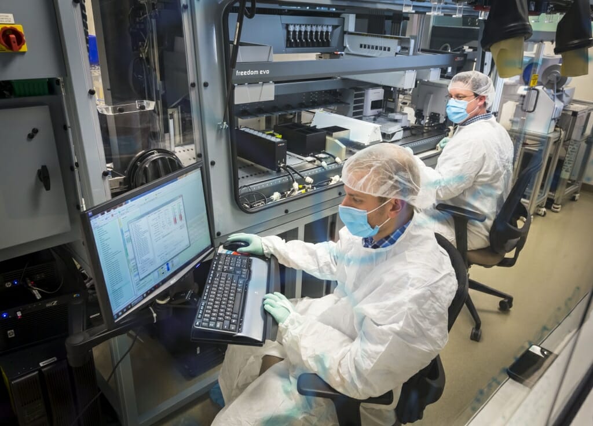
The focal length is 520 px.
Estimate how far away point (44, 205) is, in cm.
157.0
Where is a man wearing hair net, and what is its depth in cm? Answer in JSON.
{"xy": [472, 160], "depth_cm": 246.7}
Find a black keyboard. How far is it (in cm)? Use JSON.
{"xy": [224, 294], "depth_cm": 159.6}
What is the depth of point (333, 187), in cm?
228.7
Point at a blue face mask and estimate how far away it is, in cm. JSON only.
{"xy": [359, 221], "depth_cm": 156.6}
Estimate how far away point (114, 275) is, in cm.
138.8
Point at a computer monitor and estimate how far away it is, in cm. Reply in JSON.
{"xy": [147, 241], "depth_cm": 150.1}
